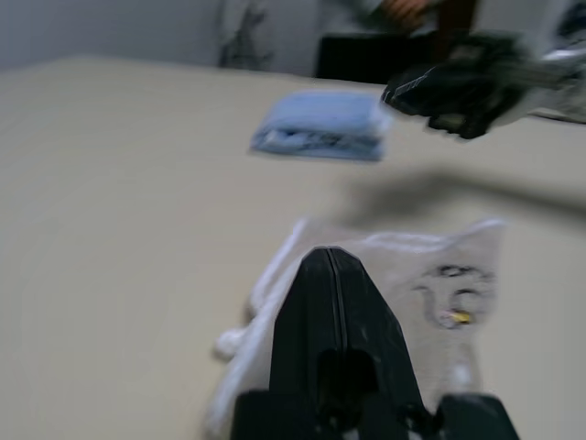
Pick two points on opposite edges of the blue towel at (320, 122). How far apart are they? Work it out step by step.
Physical span ≈ 14.7 cm
Edge pixels: (264, 118), (387, 128)
Apparent span = √((387 − 264)² + (128 − 118)²) = 123 px
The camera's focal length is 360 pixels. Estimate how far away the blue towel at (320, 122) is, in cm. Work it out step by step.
Depth = focal length × physical span ÷ apparent span = 360 × 14.7 ÷ 123 = 43.0 cm
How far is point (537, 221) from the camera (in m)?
0.331
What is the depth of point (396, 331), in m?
0.084
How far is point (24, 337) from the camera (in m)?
0.229
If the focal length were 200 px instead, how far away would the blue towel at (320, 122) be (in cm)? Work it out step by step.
Depth = focal length × physical span ÷ apparent span = 200 × 14.7 ÷ 123 = 23.9 cm
